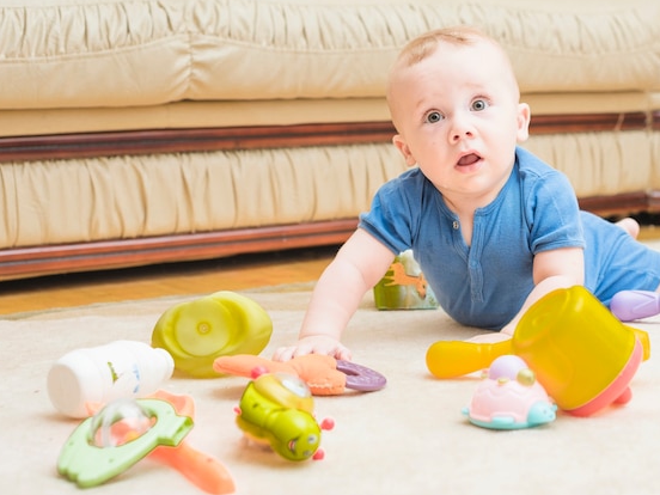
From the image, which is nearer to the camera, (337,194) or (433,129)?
(433,129)

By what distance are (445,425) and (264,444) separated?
0.52 ft

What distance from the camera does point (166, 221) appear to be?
5.79 feet

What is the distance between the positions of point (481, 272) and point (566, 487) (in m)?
0.52

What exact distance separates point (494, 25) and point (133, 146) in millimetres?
755

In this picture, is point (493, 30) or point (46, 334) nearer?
point (46, 334)

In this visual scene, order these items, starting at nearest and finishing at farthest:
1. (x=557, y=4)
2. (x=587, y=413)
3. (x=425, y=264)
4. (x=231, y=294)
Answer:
(x=587, y=413), (x=231, y=294), (x=425, y=264), (x=557, y=4)

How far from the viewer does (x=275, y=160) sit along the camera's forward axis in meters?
1.86

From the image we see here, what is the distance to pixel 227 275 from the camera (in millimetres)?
1820

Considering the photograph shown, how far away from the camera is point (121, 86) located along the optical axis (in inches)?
64.9

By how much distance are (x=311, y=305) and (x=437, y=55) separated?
31cm

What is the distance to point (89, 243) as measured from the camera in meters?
1.72

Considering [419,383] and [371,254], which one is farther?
[371,254]

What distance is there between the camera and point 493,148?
1152 mm

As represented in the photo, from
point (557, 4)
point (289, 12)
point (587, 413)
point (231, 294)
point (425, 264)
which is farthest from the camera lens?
point (557, 4)

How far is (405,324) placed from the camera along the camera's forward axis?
136cm

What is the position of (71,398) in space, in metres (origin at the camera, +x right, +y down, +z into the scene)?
(-0.22, 0.13, 0.90)

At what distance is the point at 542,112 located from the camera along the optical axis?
216 centimetres

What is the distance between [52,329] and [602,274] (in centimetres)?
71

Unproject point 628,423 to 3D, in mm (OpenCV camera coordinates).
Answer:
(248, 147, 867)

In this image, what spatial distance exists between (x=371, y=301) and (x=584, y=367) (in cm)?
70

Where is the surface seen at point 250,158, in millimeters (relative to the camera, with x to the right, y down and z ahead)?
(-140, -157, 1838)

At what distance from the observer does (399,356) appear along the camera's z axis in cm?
116
